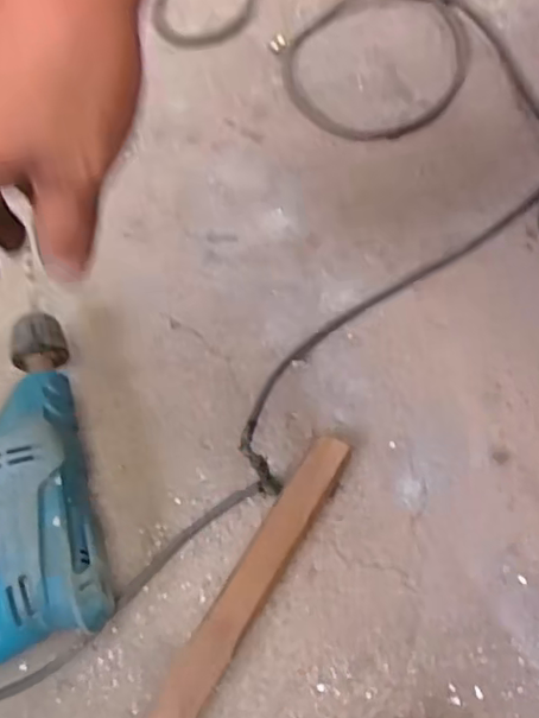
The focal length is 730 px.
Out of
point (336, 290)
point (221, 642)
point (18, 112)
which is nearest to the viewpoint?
point (18, 112)

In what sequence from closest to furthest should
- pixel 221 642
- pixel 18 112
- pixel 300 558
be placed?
1. pixel 18 112
2. pixel 221 642
3. pixel 300 558

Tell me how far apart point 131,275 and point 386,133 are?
0.23 metres

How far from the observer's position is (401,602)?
44.9 cm

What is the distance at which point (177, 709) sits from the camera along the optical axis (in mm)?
395

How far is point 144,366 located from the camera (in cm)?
53.2

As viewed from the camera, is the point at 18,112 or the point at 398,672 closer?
the point at 18,112

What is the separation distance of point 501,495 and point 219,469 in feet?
0.62

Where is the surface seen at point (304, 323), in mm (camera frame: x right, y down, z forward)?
(25, -25, 540)

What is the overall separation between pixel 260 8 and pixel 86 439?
1.341ft

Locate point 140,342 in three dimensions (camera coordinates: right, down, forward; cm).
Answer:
(-9.4, -1.1, 54.0)

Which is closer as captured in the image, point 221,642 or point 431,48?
point 221,642

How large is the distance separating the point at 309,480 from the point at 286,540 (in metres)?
0.04

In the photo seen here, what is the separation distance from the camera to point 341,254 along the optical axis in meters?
0.57

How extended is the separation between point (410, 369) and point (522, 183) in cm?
18.3

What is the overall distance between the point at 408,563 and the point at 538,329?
0.653 ft

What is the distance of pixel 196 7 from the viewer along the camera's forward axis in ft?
2.17

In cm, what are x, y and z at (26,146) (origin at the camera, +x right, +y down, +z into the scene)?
(-8.6, -7.4, 26.9)

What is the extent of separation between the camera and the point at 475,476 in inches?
19.20

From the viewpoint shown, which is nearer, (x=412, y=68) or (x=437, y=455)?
(x=437, y=455)

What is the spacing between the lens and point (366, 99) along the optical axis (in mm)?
624

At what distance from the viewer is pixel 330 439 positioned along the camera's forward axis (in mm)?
483

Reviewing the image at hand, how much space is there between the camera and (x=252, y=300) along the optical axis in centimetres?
55.3
